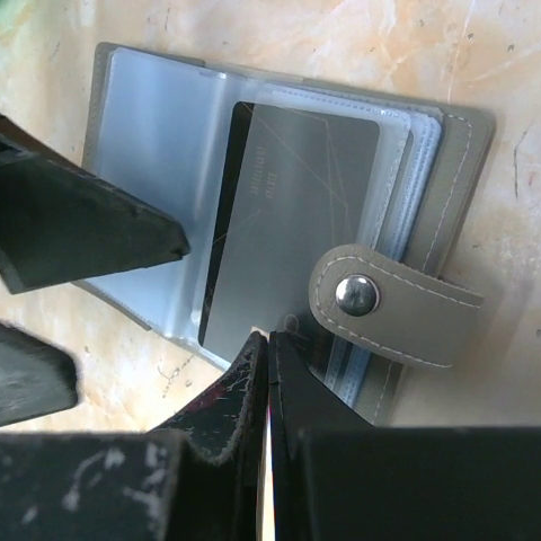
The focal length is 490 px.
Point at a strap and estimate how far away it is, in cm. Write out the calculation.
Position in the image: (416, 327)
Edges: (312, 275), (464, 340)
Size in the image = sqrt((464 - 312)^2 + (340 - 275)^2) = 165 px
Real size ≈ 4.0 cm
Distance = focal length * real size / size in the image = 490 * 4.0 / 165 = 11.9 cm
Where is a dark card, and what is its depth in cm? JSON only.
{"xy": [300, 185], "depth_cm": 14.5}
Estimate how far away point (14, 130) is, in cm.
16.0
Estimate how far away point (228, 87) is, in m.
0.162
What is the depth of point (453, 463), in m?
0.033
